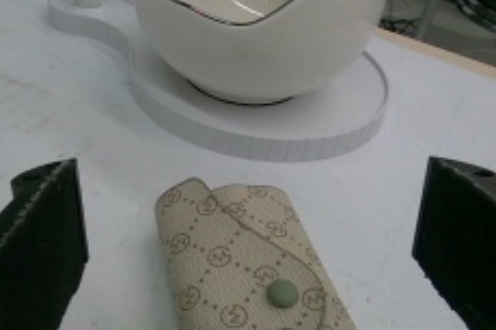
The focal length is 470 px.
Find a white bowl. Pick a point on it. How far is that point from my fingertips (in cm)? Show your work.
Where the fingertips would meet: pixel (250, 240), depth ≈ 11.2 cm
White bowl: pixel (259, 22), depth ≈ 20.3 cm
Forward = object depth - fingertip depth = 20.3 - 11.2 = 9.1 cm
Right of the fingertips ≈ 1.2 cm
Down from the fingertips ≈ -8.9 cm
Total distance = sqrt(forward^2 + right^2 + down^2) = sqrt(9.1^2 + 1.2^2 + (-8.9)^2) = 12.8 cm
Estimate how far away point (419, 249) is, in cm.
11.4
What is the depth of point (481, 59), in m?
1.829
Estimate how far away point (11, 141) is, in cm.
23.8
